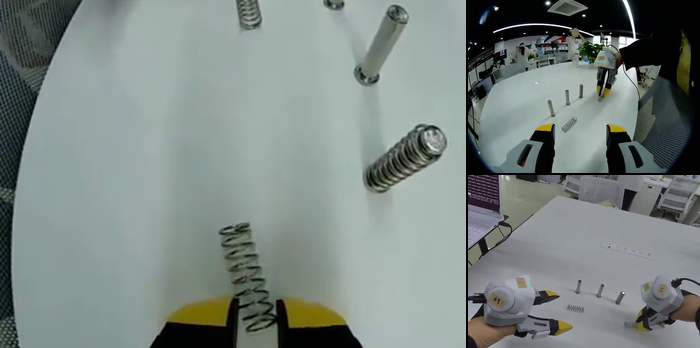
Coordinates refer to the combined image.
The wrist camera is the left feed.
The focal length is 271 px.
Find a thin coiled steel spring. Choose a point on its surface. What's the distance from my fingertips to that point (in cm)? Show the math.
Where the fingertips would meet: pixel (259, 306), depth ≈ 12.5 cm
Thin coiled steel spring: pixel (248, 271), depth ≈ 12.8 cm
Forward = object depth - fingertip depth = 12.8 - 12.5 = 0.3 cm
Right of the fingertips ≈ -0.6 cm
Down from the fingertips ≈ -1.8 cm
Total distance = sqrt(forward^2 + right^2 + down^2) = sqrt(0.3^2 + (-0.6)^2 + (-1.8)^2) = 1.9 cm
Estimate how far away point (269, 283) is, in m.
0.13
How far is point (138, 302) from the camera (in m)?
0.12
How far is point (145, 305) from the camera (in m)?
0.12
